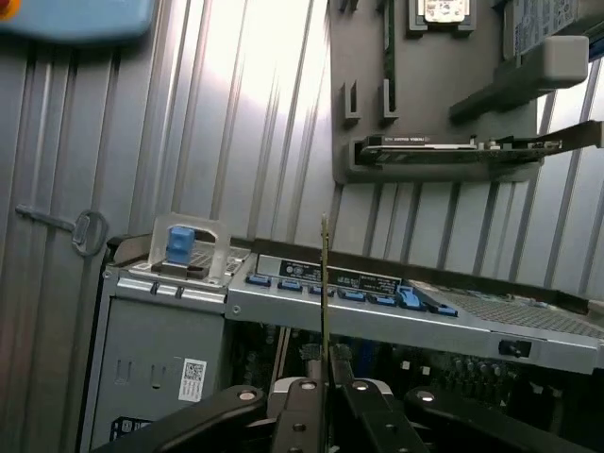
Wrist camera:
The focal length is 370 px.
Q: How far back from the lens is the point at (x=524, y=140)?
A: From where the picture was taken, the point at (x=524, y=140) is about 32.0 cm away.
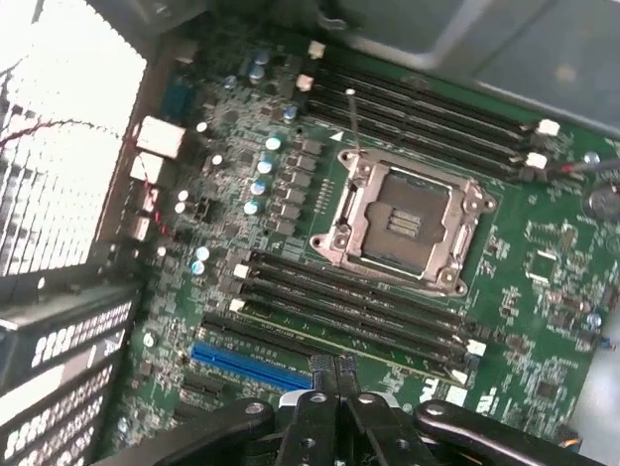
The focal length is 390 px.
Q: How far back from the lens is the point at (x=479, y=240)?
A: From where the picture was taken, the point at (x=479, y=240) is about 24.6 cm away.
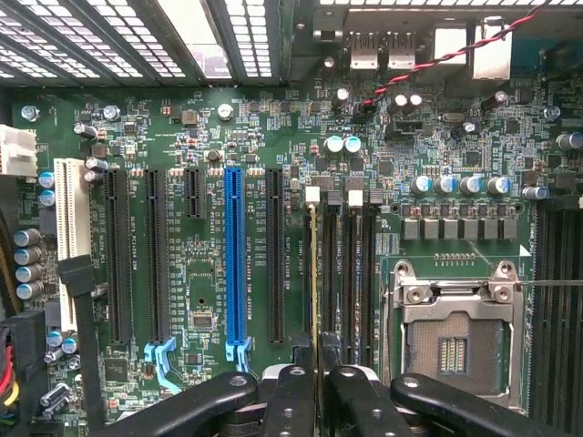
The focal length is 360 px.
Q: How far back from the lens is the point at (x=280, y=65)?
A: From where the picture was taken, the point at (x=280, y=65) is about 15.8 cm away.
